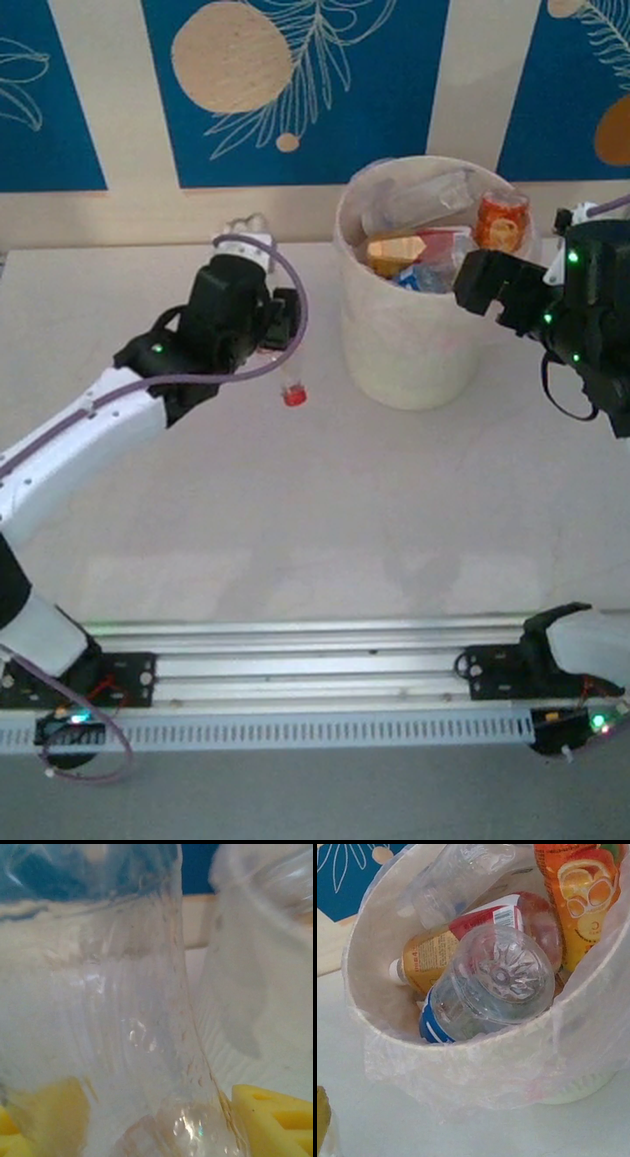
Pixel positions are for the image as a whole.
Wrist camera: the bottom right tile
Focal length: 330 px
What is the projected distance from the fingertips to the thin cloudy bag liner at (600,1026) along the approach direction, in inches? 4.3 inches.
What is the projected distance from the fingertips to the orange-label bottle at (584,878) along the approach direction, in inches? 7.1 inches.
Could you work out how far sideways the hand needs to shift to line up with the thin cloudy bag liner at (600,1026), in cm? Right 7.2 centimeters.
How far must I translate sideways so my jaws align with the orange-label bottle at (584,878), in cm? Right 6.9 centimeters.
